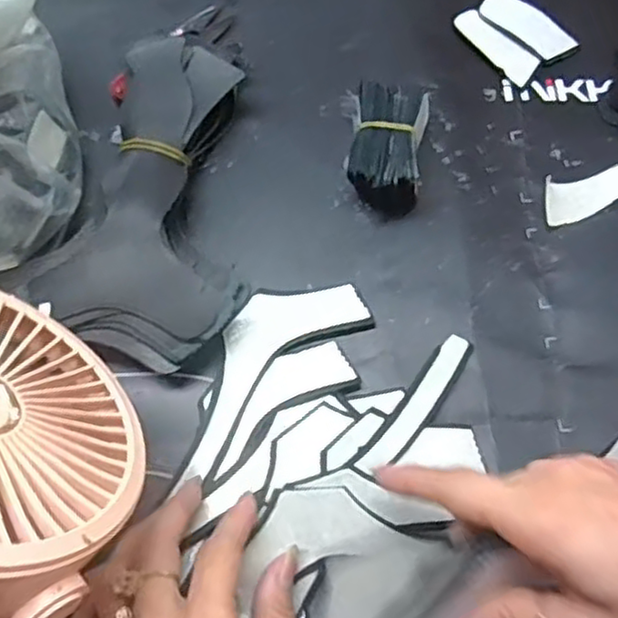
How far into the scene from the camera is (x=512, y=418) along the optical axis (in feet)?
1.177

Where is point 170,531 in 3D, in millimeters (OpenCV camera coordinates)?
(-58, 93, 305)

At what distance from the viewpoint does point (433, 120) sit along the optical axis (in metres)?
0.436

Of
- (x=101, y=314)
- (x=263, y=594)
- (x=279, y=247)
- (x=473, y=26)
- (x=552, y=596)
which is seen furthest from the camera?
(x=473, y=26)

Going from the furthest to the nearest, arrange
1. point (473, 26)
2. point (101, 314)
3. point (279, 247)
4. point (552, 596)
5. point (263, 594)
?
point (473, 26) > point (279, 247) > point (101, 314) > point (263, 594) > point (552, 596)

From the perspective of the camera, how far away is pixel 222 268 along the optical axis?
1.285ft

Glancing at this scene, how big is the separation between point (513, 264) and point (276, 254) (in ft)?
0.450

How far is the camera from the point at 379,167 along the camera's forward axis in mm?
383

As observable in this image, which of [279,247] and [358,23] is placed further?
[358,23]

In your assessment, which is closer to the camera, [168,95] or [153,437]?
[153,437]

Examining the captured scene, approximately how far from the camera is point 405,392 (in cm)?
36.0

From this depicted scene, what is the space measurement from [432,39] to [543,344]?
225mm

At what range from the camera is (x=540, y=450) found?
0.354m

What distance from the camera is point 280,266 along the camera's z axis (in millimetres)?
399

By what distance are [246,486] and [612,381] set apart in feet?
0.658

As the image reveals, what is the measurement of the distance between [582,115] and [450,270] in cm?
15.4

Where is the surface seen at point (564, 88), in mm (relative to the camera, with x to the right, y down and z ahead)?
(171, -147, 448)

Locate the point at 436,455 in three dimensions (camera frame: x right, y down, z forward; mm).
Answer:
(64, 73, 349)

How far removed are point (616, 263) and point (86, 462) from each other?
302 mm

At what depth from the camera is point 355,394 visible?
1.194 ft

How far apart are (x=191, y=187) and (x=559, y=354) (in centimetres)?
23.2

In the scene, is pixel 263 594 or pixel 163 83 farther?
pixel 163 83

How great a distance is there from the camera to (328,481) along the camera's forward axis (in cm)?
33.6
